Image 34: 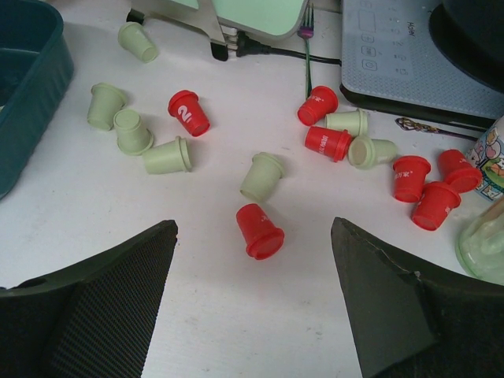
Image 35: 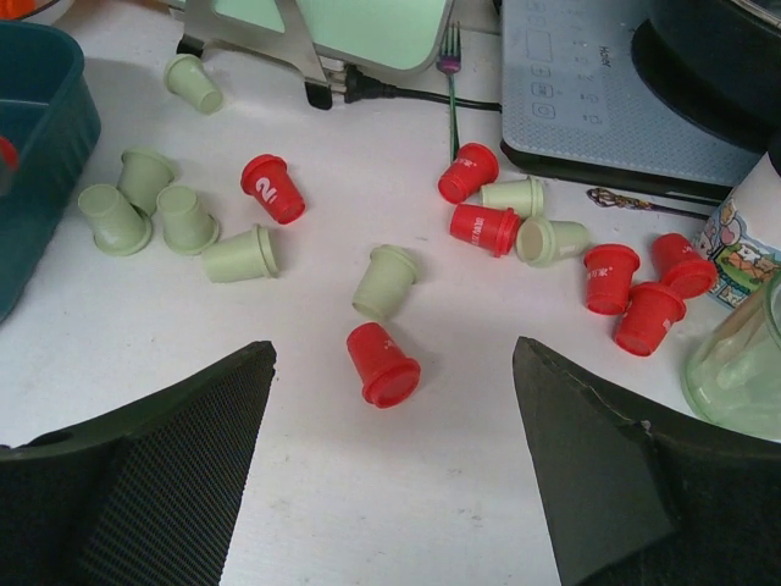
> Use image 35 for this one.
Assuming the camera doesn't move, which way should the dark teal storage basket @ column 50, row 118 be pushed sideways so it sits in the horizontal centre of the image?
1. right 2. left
1
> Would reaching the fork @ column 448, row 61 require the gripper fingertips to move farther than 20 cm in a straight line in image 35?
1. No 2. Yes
2
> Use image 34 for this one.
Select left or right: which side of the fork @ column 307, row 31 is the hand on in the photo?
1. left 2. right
1
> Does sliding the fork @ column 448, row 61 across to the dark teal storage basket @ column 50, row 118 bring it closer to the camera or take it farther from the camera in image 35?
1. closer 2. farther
1
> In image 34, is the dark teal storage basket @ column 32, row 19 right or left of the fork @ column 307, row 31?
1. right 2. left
2
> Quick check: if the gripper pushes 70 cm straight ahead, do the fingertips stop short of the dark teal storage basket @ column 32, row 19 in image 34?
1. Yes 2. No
2
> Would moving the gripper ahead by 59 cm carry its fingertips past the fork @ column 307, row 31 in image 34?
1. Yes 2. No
1
